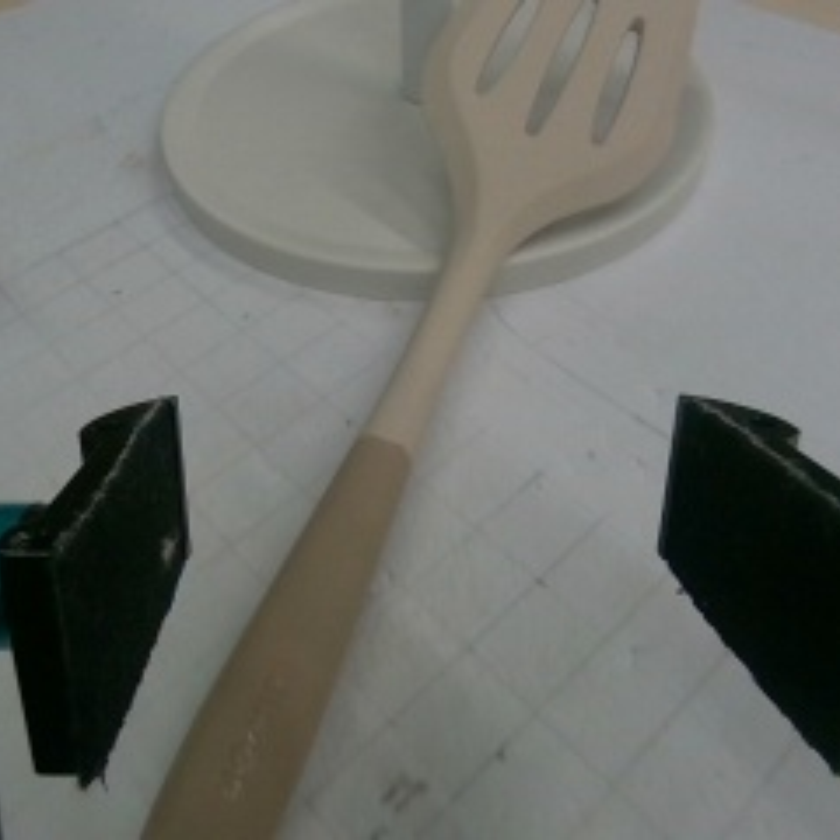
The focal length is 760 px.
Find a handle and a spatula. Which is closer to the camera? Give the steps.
Handle: at (246, 747), depth: about 14.5 cm
Spatula: at (551, 152), depth: about 23.0 cm
Compare the depths: 14.5 < 23.0
Closer: handle
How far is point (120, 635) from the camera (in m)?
0.082
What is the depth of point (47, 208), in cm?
28.7
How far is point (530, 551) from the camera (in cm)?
18.4
